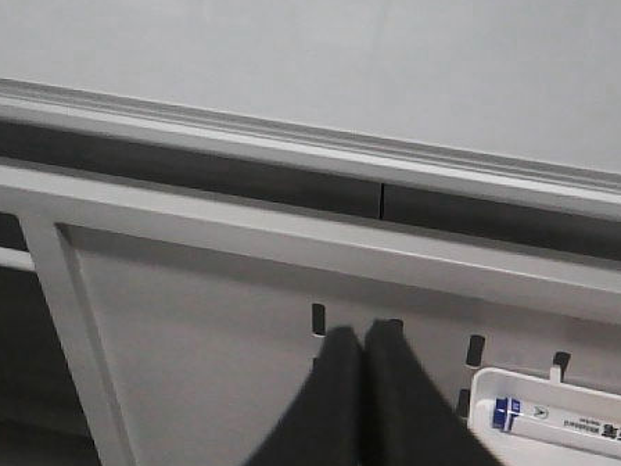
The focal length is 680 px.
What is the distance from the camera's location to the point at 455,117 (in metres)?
0.250

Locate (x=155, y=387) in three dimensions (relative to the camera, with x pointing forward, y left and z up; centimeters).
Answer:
(42.9, 9.3, -9.3)

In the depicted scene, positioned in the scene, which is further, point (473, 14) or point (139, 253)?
point (139, 253)

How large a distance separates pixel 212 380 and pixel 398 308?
13.7 centimetres

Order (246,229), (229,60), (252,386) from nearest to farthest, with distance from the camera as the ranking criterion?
(229,60) → (246,229) → (252,386)

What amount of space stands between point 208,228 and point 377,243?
78 mm

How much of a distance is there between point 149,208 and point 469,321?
0.158 meters

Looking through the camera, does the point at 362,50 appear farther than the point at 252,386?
No

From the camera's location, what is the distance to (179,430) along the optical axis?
1.491 ft

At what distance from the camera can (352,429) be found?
83mm

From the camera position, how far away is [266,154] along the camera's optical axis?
278 mm

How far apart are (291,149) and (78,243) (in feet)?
0.467

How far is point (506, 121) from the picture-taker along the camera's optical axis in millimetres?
246

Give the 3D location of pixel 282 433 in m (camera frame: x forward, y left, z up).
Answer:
(0.082, 0.003, -0.023)

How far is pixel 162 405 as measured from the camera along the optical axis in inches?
17.34

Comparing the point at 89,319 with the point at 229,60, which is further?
the point at 89,319

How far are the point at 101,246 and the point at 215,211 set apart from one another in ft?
0.248

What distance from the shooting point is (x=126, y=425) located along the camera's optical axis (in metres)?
0.467

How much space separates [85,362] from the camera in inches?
16.44

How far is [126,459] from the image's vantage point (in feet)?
1.611

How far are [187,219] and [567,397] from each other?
0.653ft

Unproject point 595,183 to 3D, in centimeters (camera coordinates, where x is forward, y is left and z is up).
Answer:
(25.1, -10.8, 1.9)

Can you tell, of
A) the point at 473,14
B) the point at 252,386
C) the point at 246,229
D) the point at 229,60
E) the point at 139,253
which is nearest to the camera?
the point at 473,14
